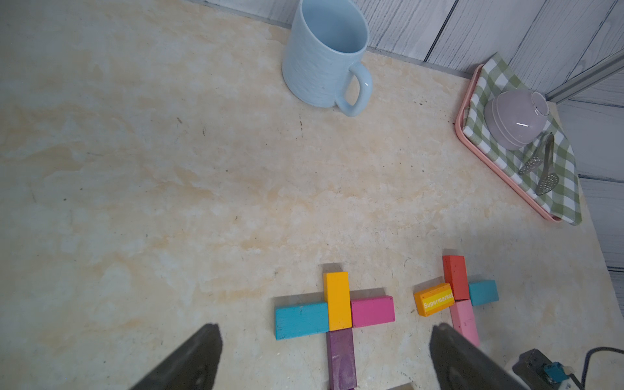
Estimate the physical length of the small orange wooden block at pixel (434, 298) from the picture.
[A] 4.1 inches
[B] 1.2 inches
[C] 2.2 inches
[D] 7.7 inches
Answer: [C]
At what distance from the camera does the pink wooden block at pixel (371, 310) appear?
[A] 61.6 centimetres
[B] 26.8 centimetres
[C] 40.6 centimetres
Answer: [B]
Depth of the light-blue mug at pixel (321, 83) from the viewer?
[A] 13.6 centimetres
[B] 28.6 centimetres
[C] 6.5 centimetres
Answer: [B]
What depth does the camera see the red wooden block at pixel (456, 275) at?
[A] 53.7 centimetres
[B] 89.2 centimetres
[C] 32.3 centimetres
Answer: [C]
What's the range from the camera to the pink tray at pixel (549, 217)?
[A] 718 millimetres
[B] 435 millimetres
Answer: [B]
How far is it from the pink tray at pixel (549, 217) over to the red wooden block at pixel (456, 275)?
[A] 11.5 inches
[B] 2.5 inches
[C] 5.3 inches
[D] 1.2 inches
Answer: [A]
